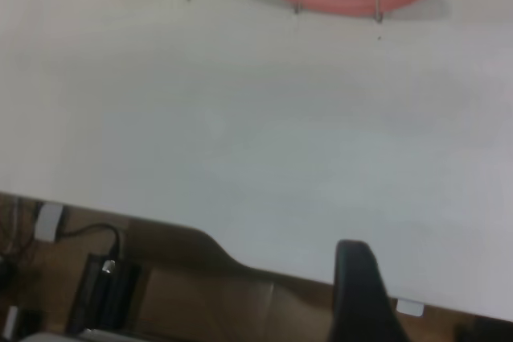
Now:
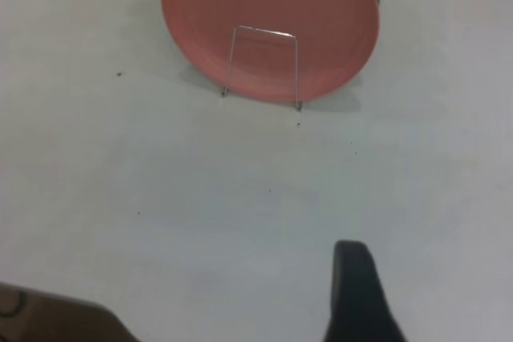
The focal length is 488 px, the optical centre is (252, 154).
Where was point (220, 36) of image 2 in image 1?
out of view
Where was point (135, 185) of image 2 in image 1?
[216, 117]
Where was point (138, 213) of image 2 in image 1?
[222, 145]
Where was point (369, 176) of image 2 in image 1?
[459, 92]
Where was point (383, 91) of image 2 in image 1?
out of view
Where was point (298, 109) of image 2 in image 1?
[379, 20]
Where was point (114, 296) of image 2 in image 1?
[209, 224]
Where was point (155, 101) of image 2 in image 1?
[227, 26]
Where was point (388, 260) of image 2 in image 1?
[478, 181]
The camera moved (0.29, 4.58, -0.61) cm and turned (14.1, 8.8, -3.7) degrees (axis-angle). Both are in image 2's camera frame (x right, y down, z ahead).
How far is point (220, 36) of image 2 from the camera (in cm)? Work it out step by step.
In image 1: out of view, so can't triangulate
Estimated depth ~ 51.1 cm
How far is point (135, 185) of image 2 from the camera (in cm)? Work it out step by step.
In image 1: (216, 117)
Lens distortion: small
With the camera's turn undone = (216, 117) rotated by (-14.1, -8.8, 3.7) degrees = (137, 234)
Parallax in y = 234 - 185 = 49 px
Pixels from centre = 234 - 154 = 80 px
Depth = (focal length * move down - pixels from centre * move ahead) / parallax = (488 * 4.58 - 80 * (-0.61)) / 49 = (2235.04 - (-48.8)) / 49 = 2283.84 / 49 = 46.6 cm
